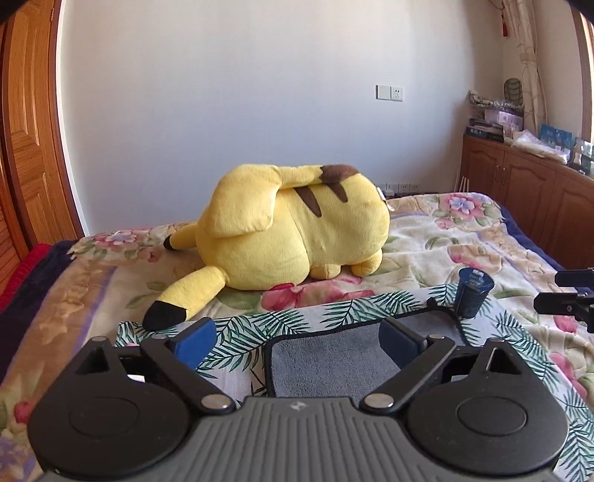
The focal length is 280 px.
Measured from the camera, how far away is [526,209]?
1027 millimetres

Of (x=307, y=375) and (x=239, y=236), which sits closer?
(x=307, y=375)

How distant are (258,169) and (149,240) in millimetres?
393

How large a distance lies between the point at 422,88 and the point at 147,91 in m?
1.46

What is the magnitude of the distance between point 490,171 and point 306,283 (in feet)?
4.59

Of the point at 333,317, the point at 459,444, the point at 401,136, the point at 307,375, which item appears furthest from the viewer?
the point at 401,136

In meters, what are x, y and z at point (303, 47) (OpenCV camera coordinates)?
(0.017, -1.024, 1.061)

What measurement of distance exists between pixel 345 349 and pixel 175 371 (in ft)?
0.97

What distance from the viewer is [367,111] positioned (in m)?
1.27

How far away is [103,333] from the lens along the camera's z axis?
361mm

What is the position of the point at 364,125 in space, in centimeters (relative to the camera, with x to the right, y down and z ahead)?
(33.8, -69.3, 131.2)

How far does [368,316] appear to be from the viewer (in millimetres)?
402

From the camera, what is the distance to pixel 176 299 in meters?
0.39

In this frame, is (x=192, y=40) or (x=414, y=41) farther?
(x=414, y=41)

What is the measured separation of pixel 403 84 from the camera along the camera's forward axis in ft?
3.98

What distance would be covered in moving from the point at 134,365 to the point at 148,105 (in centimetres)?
144.3

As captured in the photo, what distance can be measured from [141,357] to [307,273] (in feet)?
1.41

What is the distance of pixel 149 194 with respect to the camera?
4.268 feet

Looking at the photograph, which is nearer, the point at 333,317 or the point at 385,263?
the point at 333,317

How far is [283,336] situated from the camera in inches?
14.16

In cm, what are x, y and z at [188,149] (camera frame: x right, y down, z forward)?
(-56.0, -54.1, 123.2)

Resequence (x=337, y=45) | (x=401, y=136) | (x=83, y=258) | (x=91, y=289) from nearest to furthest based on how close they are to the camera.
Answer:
(x=91, y=289)
(x=83, y=258)
(x=337, y=45)
(x=401, y=136)

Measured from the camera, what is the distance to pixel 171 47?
0.94 metres
